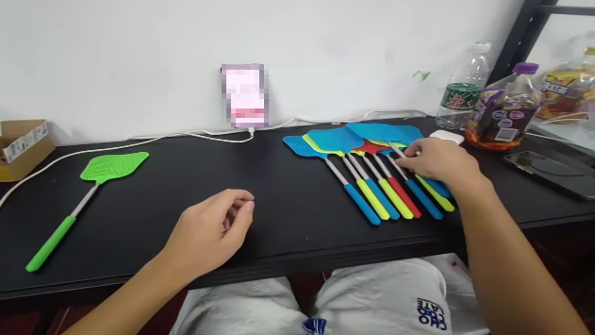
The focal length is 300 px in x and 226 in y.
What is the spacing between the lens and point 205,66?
57.8 cm

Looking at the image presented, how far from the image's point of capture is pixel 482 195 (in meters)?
0.37

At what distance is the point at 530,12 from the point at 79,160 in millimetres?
948

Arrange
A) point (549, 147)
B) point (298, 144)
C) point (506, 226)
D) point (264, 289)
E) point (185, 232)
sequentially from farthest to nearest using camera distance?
point (549, 147), point (298, 144), point (264, 289), point (506, 226), point (185, 232)

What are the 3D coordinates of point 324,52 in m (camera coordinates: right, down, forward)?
(0.058, -0.329, 0.609)

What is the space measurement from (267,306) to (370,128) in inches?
18.02

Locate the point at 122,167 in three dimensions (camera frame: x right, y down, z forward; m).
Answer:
(-0.318, -0.001, 0.533)

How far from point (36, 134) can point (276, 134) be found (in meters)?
0.46

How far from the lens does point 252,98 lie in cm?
59.8

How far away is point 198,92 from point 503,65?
26.62 inches

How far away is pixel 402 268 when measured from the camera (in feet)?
1.81

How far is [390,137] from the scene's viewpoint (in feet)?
2.00

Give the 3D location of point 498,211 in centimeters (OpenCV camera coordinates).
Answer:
(22.8, 6.3, 36.9)

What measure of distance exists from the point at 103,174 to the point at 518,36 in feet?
2.90

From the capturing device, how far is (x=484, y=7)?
0.57 m

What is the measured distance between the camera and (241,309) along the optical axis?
0.47m

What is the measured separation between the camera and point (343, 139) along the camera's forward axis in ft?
1.97

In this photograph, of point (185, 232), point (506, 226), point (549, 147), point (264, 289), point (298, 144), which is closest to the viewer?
point (185, 232)

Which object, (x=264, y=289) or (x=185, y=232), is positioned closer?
(x=185, y=232)

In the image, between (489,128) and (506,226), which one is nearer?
(506,226)

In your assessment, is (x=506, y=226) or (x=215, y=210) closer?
(x=215, y=210)

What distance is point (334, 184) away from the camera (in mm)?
499

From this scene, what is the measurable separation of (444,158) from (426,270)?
0.944 ft
